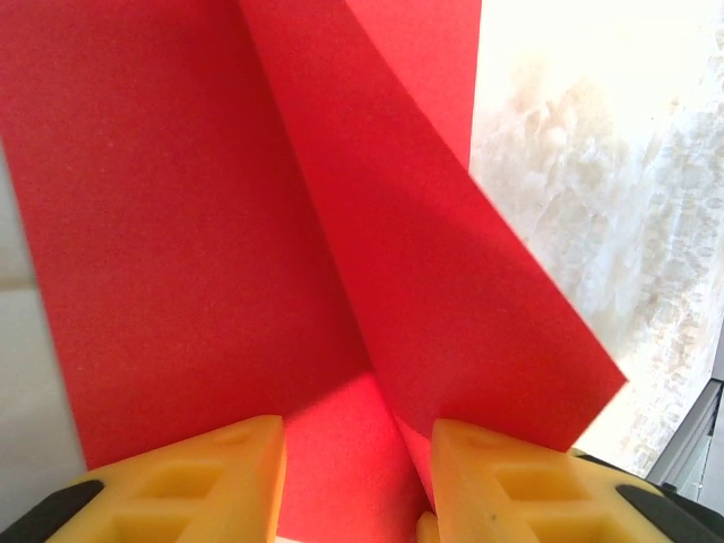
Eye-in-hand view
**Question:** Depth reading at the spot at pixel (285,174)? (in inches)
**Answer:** The depth is 3.3 inches.

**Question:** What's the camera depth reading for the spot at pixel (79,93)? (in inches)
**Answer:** 2.4 inches.

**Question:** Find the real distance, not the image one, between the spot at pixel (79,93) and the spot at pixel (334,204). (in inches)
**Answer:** That's roughly 1.8 inches.

